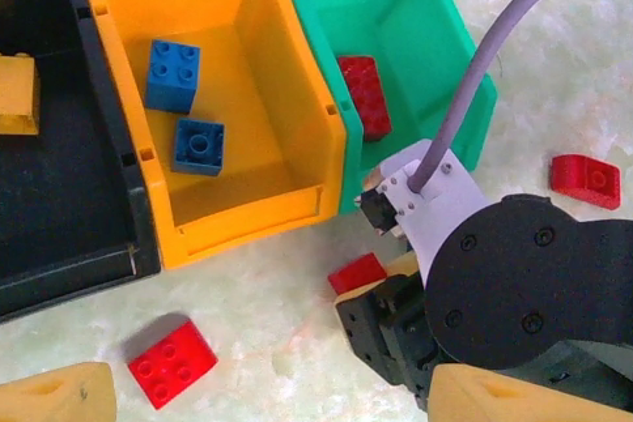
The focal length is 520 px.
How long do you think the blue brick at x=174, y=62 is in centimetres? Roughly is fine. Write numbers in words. five centimetres
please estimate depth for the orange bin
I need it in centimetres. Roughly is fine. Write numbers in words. thirty-six centimetres
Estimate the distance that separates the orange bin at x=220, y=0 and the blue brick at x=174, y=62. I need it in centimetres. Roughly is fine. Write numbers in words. six centimetres
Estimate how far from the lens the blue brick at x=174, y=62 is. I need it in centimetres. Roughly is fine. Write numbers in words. thirty-three centimetres
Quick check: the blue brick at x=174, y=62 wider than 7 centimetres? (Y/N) N
